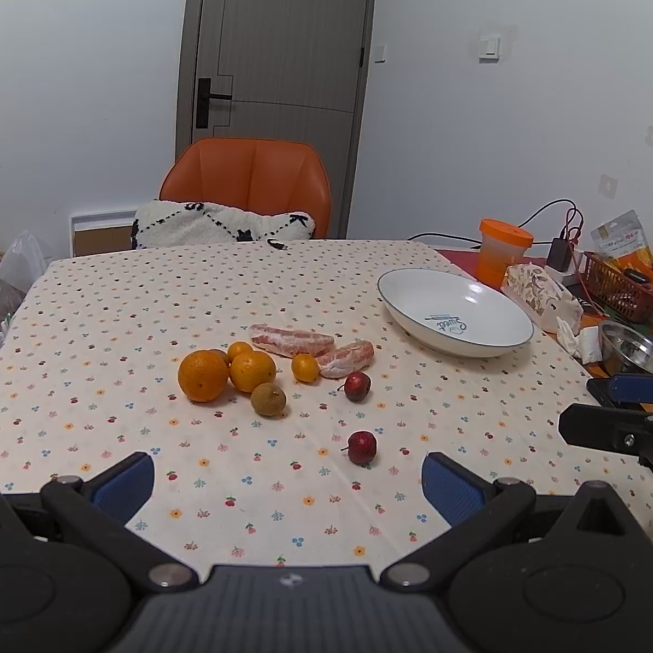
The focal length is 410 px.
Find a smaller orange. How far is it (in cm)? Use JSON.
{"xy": [237, 348], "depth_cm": 37.2}
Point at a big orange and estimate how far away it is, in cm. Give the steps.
Pixel: (201, 370)
Opposite edges: (177, 376), (228, 376)
Size in pixels = 228 - 177 = 51 px
True size ≈ 4.1 cm
Distance = focal length * true size / size in pixels = 410 * 4.1 / 51 = 33.0 cm
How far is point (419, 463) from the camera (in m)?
0.30
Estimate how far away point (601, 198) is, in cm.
75.2
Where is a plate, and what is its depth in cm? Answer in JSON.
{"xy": [459, 316], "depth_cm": 50.9}
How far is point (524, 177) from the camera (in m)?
0.98
